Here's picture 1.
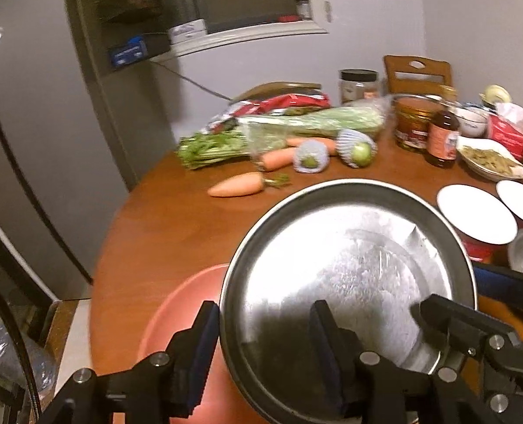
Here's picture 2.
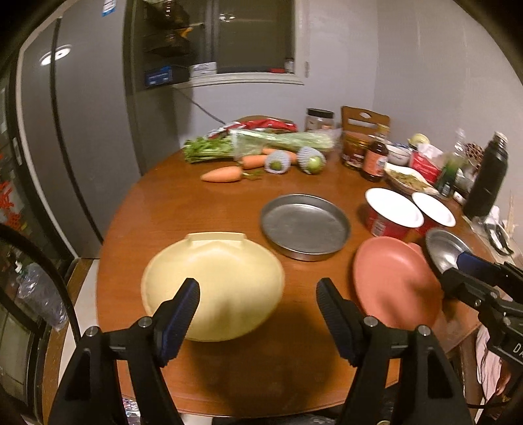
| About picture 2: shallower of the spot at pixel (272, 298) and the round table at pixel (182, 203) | the spot at pixel (272, 298) |
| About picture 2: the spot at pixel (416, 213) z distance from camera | 26.6 cm |
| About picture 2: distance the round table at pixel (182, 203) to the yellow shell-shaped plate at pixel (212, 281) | 19.7 cm |
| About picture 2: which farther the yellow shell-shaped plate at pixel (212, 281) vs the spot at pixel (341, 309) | the yellow shell-shaped plate at pixel (212, 281) |
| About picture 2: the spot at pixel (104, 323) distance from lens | 16.8 cm |
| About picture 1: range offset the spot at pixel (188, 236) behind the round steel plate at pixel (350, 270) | 22.2 cm |
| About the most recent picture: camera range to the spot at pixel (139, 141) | 74.5 cm |
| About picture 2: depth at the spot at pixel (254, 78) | 110.3 cm |
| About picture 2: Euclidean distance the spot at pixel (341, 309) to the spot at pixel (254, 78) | 148.0 cm |
